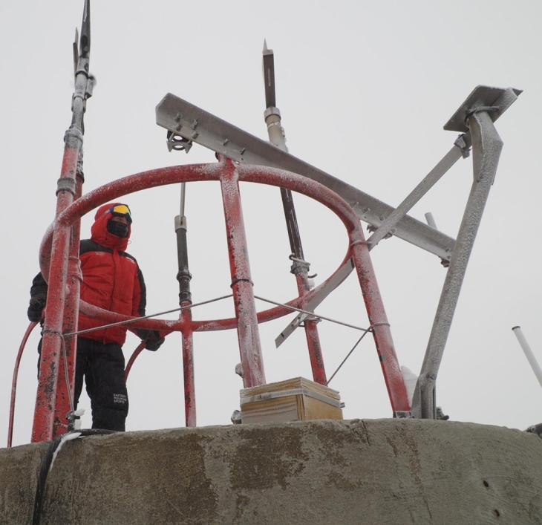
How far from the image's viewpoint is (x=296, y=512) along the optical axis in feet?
5.02

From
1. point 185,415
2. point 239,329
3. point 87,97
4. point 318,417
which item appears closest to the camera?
point 318,417

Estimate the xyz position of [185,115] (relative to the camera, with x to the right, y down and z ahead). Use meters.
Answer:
(-0.57, -0.98, 3.27)

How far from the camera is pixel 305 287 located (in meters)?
5.68

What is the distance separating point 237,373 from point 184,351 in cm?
131

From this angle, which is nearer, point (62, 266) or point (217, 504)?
point (217, 504)

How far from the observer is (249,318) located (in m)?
2.61

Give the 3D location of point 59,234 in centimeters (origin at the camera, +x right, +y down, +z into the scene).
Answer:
(-133, -18, 309)

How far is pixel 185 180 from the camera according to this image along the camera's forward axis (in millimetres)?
3150

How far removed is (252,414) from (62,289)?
58.7 inches

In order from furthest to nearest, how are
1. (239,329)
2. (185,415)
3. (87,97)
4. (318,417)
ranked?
(185,415) > (87,97) > (239,329) > (318,417)

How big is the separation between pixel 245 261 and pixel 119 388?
263 centimetres

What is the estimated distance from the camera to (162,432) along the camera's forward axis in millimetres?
1629

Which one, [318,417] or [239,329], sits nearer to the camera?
[318,417]

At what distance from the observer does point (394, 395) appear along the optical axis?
291cm

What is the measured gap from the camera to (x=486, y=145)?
2439mm

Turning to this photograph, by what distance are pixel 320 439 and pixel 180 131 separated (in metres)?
2.31

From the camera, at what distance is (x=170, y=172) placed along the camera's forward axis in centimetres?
313

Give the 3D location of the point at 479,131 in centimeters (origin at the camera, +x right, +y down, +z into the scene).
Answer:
(107, -67, 251)

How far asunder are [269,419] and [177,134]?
80.4 inches

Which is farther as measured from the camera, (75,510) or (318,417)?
(318,417)

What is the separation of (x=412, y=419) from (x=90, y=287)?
3.76 meters

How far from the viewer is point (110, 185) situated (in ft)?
10.3
